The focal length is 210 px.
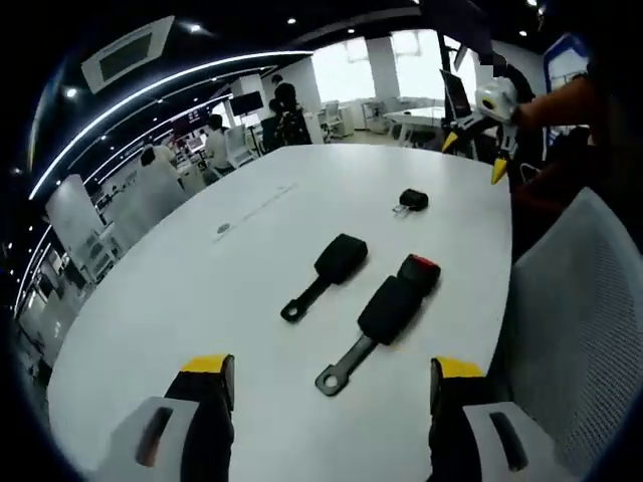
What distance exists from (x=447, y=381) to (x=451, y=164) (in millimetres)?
704

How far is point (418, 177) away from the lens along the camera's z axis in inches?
20.46

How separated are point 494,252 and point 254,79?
566.1 cm

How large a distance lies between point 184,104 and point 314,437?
6.509m

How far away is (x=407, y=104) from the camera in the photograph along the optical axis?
3093 mm

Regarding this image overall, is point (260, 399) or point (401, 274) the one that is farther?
point (401, 274)

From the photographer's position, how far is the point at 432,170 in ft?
1.797

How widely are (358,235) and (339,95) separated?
15.995 feet

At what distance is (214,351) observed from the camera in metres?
0.249

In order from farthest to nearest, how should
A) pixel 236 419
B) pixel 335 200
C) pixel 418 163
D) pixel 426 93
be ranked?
pixel 426 93
pixel 418 163
pixel 335 200
pixel 236 419

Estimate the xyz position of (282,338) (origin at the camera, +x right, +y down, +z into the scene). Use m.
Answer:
(-0.062, 0.108, 0.255)

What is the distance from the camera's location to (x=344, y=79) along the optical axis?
11.421ft

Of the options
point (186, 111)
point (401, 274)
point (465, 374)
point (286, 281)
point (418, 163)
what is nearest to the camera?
point (465, 374)

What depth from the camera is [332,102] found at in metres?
3.608

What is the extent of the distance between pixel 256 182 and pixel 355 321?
659mm

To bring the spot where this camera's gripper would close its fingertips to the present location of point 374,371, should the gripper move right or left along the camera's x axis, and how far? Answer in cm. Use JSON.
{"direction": "right", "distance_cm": 4.4}

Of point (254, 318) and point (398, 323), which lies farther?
point (254, 318)

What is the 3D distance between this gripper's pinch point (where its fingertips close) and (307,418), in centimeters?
13.1

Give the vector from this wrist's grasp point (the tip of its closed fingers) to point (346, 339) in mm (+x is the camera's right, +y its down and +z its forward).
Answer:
(15, 43, 124)

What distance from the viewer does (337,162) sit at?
70.7cm

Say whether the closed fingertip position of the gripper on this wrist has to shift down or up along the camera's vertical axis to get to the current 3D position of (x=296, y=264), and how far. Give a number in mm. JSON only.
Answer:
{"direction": "up", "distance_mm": 43}

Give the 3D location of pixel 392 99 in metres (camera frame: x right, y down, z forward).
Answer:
(1.192, -3.020, 3.198)

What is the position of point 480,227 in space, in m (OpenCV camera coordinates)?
(0.289, -0.054, 0.334)

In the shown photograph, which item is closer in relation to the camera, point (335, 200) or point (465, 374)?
point (465, 374)

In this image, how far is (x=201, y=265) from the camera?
0.405 meters

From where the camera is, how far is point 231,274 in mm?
364

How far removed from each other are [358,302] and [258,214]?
367 mm
